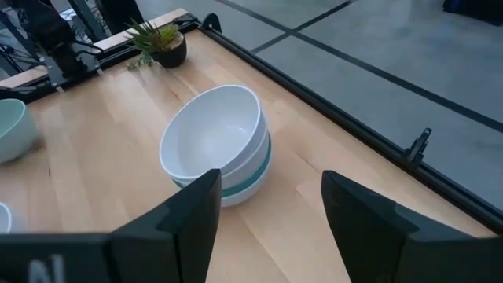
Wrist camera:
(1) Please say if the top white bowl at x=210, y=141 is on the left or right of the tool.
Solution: Easy: left.
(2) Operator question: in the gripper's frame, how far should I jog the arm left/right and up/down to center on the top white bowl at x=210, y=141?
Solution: Go 73 mm to the left and 82 mm down.
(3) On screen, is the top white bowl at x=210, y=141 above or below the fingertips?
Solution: The top white bowl at x=210, y=141 appears above the fingertips in the shot.
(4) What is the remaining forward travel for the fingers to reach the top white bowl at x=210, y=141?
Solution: Still 268 mm.
